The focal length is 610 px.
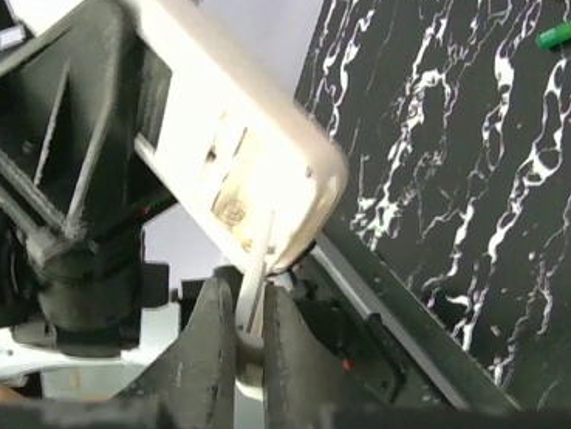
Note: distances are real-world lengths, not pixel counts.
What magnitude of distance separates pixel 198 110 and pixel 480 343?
1.016 ft

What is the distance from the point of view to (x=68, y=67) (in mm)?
178

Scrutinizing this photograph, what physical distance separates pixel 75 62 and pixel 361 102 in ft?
1.410

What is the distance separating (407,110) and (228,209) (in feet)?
1.226

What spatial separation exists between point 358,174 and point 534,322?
24.1 cm

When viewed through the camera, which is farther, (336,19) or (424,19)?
(336,19)

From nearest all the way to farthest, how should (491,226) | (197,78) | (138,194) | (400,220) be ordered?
(197,78)
(138,194)
(491,226)
(400,220)

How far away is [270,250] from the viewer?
16.3cm

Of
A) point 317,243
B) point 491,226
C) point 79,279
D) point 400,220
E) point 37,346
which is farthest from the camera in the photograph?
point 317,243

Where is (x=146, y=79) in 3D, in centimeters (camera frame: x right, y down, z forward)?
(-3.9, -3.7, 16.7)

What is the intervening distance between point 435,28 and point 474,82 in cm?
7.5

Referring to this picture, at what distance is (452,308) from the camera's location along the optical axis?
431 millimetres

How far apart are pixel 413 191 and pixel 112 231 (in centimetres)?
32.2

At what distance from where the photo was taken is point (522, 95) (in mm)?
400

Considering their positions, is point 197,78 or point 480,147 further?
point 480,147

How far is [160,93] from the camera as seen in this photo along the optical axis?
165mm

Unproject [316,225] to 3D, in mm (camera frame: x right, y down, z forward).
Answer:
(8, 3, 154)

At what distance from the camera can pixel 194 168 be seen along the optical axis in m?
0.171

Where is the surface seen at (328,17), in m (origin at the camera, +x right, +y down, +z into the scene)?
(0.047, -0.214, 0.665)

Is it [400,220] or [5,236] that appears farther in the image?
[400,220]

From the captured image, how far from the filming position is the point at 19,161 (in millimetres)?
208

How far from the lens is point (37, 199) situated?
20.3cm

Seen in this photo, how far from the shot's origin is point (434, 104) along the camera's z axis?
481 millimetres
